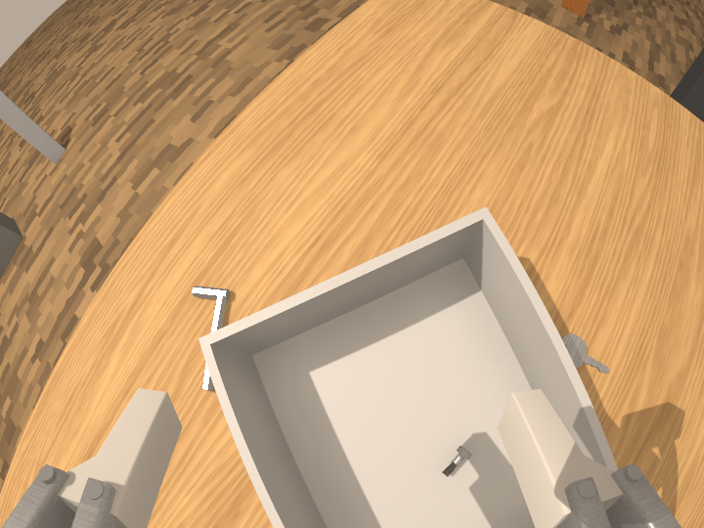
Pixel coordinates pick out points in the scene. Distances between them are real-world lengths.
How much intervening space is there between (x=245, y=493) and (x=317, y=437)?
7.6cm

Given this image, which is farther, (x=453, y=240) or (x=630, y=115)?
(x=630, y=115)

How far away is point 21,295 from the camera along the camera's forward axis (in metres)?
1.093

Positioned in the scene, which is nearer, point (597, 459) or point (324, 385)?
point (597, 459)

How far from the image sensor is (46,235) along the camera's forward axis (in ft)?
3.838

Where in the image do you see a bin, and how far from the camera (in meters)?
[398, 387], 0.247 meters

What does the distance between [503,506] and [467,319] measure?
0.479ft

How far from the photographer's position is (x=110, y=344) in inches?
11.13

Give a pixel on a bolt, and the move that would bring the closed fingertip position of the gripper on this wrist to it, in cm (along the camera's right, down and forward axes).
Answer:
(457, 461), offset (7.5, 9.3, 12.7)

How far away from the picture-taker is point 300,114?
33.9 cm

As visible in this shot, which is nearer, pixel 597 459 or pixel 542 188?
pixel 597 459

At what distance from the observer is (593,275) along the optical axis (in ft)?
0.846

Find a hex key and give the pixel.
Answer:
(217,318)

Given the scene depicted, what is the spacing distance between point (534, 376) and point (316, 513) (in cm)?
18.0

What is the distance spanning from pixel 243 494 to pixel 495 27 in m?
0.553

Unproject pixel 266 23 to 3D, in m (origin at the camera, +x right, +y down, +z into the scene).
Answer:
(-0.396, -1.111, 1.405)

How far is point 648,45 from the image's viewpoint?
119.7cm

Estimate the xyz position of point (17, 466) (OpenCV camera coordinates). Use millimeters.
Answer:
(-388, 235, 246)

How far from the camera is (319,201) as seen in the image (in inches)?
11.97

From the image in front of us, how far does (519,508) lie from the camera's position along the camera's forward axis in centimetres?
20.5
